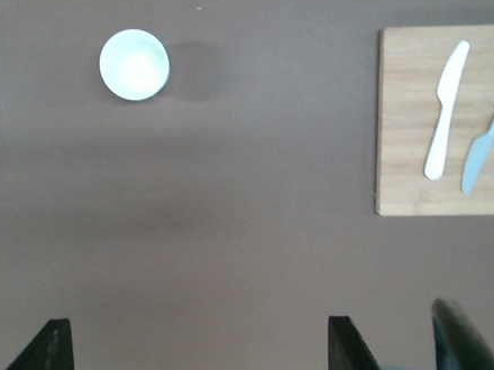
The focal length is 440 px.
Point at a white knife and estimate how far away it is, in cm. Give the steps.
Pixel: (448, 84)
Opposite edges: (430, 178), (458, 44)
Span in the image = sqrt((458 - 430)^2 + (178 - 44)^2) = 137 px
Real span ≈ 16.7 cm
Distance = focal length * real span / span in the image = 440 * 16.7 / 137 = 53.6 cm
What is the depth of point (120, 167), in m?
0.58
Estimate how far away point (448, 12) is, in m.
0.54
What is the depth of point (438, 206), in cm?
55.5
